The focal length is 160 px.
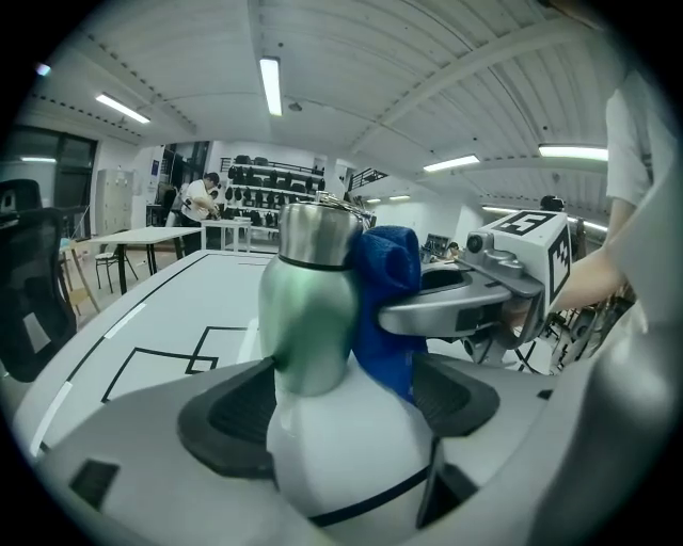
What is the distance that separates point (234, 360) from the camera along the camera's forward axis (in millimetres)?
119

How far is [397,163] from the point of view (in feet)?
11.035

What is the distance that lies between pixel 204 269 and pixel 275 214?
317.7 centimetres

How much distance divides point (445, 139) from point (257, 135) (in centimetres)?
364.7

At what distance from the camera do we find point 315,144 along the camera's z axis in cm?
298.5

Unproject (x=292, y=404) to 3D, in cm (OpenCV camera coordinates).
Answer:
(-3.8, 9.7, 9.7)

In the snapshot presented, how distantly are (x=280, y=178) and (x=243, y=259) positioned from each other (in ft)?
10.510

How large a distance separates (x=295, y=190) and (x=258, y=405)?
3508 millimetres

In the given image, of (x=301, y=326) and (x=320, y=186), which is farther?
(x=320, y=186)

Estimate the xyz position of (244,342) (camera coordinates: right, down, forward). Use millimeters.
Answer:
(-101, 70, 143)

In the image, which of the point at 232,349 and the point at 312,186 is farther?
the point at 312,186

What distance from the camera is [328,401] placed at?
0.105 meters

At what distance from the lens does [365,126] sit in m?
2.252

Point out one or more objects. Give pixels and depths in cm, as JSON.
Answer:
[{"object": "green-and-white drink bottle", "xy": [310, 353], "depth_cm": 9.8}]

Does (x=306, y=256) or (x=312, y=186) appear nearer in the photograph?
(x=306, y=256)

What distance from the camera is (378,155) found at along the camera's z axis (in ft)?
10.406

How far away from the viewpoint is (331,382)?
11.3 cm

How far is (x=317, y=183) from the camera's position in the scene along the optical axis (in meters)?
3.025
